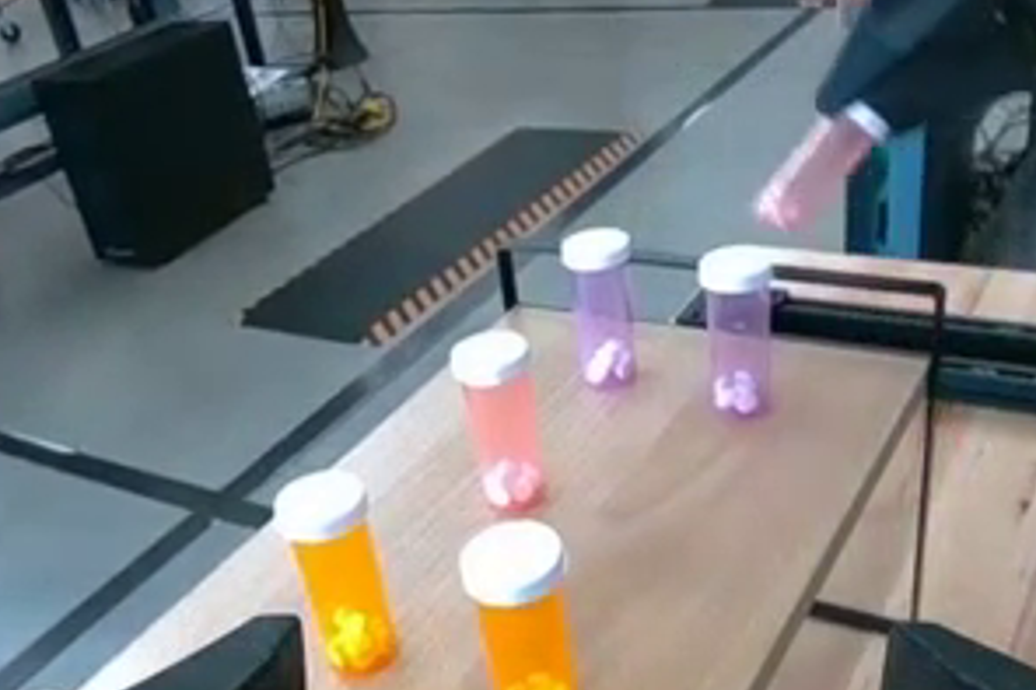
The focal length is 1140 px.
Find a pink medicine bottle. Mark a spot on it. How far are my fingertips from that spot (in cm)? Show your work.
Where the fingertips would meet: pixel (619, 677), depth ≈ 11.0 cm
Pink medicine bottle: pixel (736, 264), depth ≈ 41.3 cm
Forward = object depth − fingertip depth = 41.3 − 11.0 = 30.3 cm
Right of the fingertips ≈ 7.1 cm
Down from the fingertips ≈ -9.7 cm
Straight-line distance = √(forward² + right² + down²) = √(30.3² + 7.1² + (-9.7)²) = 32.6 cm
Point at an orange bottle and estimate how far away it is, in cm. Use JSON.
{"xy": [512, 558], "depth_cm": 28.9}
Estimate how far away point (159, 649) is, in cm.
38.0
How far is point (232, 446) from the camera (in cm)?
245.3
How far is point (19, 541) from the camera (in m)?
2.26
